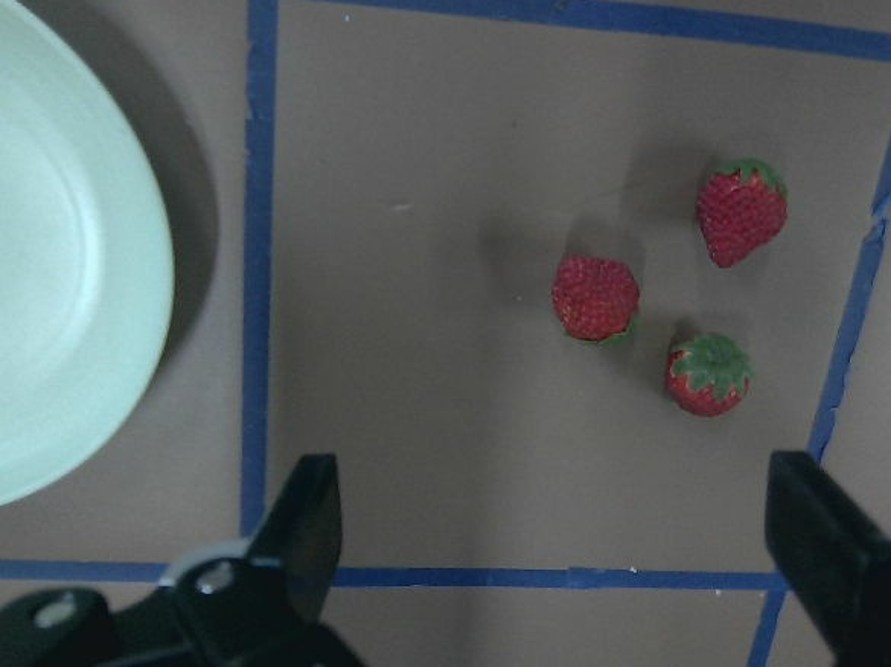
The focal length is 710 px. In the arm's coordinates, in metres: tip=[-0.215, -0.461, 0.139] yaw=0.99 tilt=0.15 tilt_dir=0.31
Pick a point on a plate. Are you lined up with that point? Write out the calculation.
Plate: pixel (86, 248)
Spot straight below the gripper: (499, 306)
Offset right in the picture ~ -0.143 m
Offset up in the picture ~ 0.033 m
Picture right, in the arm's axes = (cos(yaw), sin(yaw)) = (cos(0.99), sin(0.99)) = (0.549, 0.836)
Picture up, in the arm's axes = (-sin(yaw), cos(yaw)) = (-0.836, 0.549)
Move = offset right * picture right + offset up * picture up = -0.143 * (0.549, 0.836) + 0.033 * (-0.836, 0.549) = (-0.106, -0.101) m
Target = tip + move = (-0.215, -0.461) + (-0.106, -0.101) = (-0.321, -0.562) m
Length of the move = sqrt((-0.106)**2 + (-0.101)**2) = 0.146 m
Lined up (within 0.02 m)? 0.146 >= 0.02, so no
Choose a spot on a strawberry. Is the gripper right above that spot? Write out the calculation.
Strawberry: pixel (742, 206)
Spot straight below the gripper: (499, 306)
Offset right in the picture ~ 0.082 m
Offset up in the picture ~ 0.041 m
Picture right, in the arm's axes = (cos(yaw), sin(yaw)) = (cos(0.99), sin(0.99)) = (0.549, 0.836)
Picture up, in the arm's axes = (-sin(yaw), cos(yaw)) = (-0.836, 0.549)
Move = offset right * picture right + offset up * picture up = 0.082 * (0.549, 0.836) + 0.041 * (-0.836, 0.549) = (0.011, 0.091) m
Target = tip + move = (-0.215, -0.461) + (0.011, 0.091) = (-0.204, -0.370) m
Length of the move = sqrt(0.011**2 + 0.091**2) = 0.092 m
Lined up (within 0.02 m)? 0.092 >= 0.02, so no
